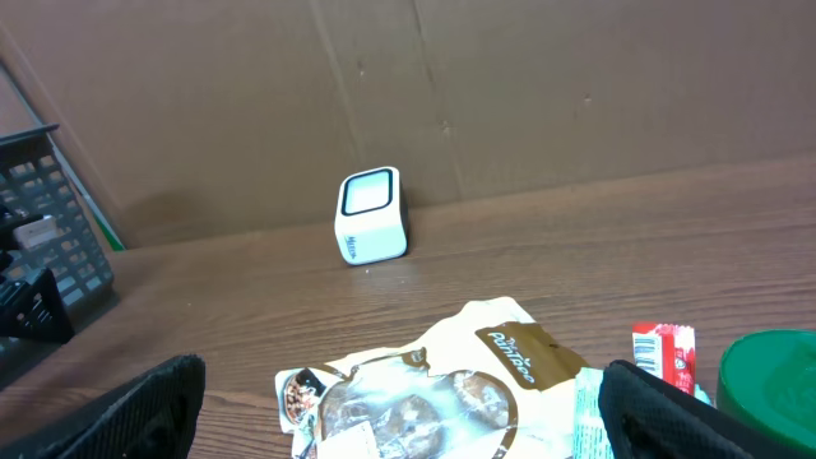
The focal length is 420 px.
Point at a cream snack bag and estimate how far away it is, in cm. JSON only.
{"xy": [463, 394], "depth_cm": 28.8}
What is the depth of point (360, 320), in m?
0.44
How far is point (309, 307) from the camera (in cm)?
49.2
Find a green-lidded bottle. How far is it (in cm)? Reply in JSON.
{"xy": [766, 390], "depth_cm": 16.9}
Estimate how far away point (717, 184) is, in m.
0.48
